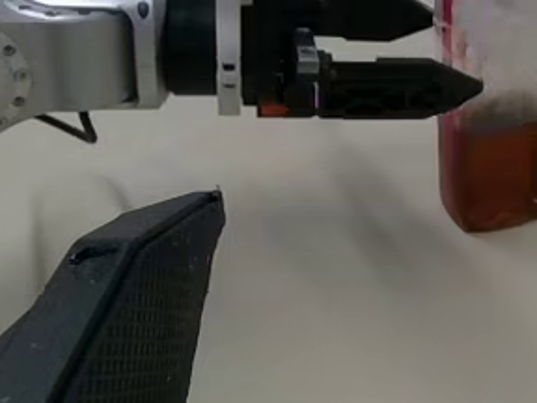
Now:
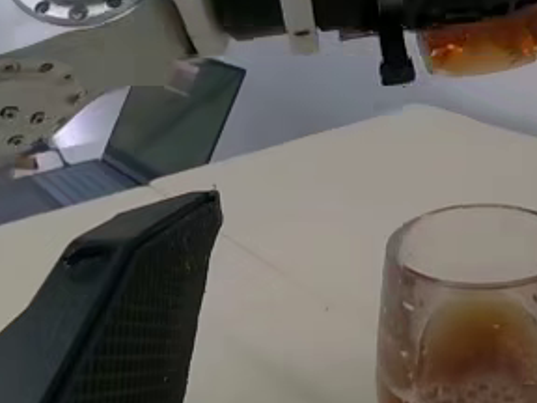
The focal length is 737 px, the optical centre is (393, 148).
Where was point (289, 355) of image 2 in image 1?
hidden
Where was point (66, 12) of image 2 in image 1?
moved
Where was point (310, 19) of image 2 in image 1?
moved
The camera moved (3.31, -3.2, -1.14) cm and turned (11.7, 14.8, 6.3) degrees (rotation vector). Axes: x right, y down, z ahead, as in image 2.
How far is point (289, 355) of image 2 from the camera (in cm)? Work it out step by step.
Match in image 1: hidden, so can't triangulate
Depth by eye ≈ 44.4 cm
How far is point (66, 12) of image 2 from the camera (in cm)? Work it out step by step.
Match in image 1: it moved, so can't triangulate
Depth by eye ≈ 24.2 cm
